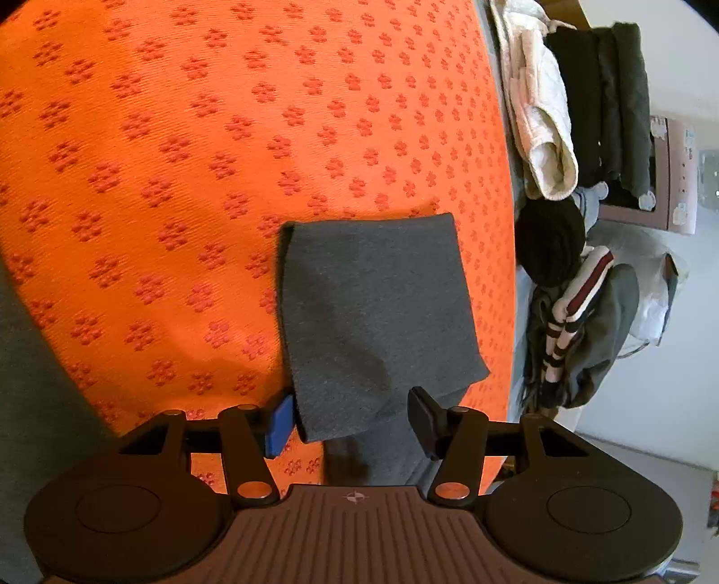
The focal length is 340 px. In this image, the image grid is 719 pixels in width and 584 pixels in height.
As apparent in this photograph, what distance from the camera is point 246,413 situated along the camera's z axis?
100mm

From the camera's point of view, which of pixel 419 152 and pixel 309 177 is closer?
pixel 309 177

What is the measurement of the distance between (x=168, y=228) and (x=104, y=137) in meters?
0.044

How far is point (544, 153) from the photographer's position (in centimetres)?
31.3

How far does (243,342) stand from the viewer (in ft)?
0.466

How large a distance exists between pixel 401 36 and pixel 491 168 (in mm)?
166

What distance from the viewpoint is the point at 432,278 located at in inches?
7.97

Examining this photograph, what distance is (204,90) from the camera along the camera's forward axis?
102 mm

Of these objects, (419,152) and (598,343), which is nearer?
(419,152)

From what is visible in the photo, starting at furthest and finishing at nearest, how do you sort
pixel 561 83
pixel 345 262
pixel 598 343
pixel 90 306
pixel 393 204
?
pixel 598 343 → pixel 561 83 → pixel 393 204 → pixel 345 262 → pixel 90 306

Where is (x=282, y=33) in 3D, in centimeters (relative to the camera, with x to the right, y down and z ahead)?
(-3.4, -13.2, 11.6)

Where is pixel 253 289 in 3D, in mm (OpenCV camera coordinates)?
(-44, -10, 141)

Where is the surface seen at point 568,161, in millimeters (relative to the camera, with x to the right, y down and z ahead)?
(248, -175, 306)

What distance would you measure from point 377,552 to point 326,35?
20.5 cm

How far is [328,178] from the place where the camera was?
0.518 feet

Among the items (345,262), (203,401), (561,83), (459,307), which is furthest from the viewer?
(561,83)

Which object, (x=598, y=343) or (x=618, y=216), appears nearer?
(x=598, y=343)

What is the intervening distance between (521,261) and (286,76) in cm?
35.6

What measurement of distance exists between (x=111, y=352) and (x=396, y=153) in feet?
0.605

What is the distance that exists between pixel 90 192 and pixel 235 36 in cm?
8.9

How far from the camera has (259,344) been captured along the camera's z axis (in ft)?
0.486

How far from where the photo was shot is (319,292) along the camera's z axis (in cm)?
15.5

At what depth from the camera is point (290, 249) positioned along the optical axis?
0.473 ft
